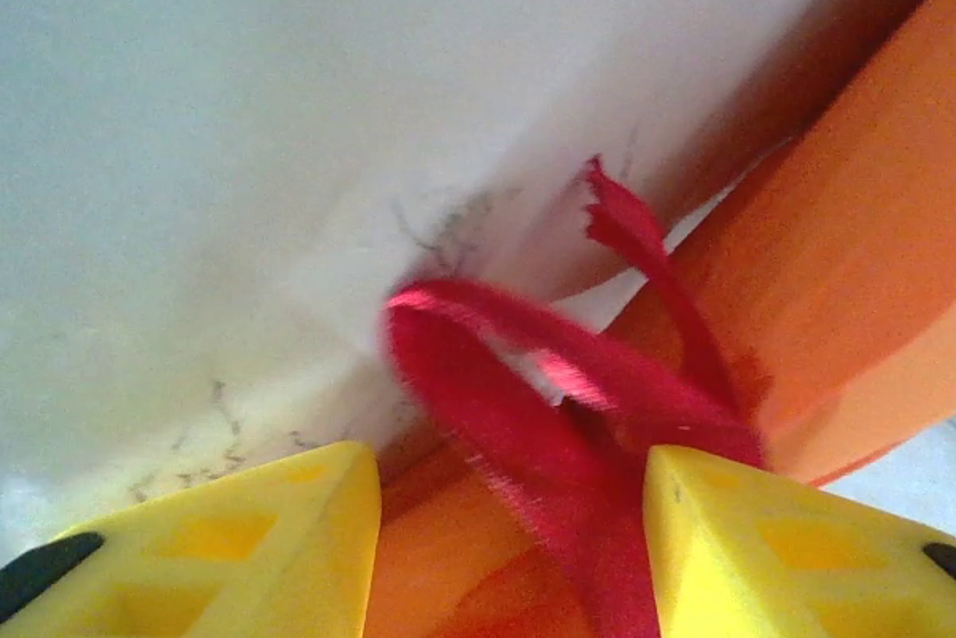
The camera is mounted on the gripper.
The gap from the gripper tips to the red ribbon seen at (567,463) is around 1 cm.
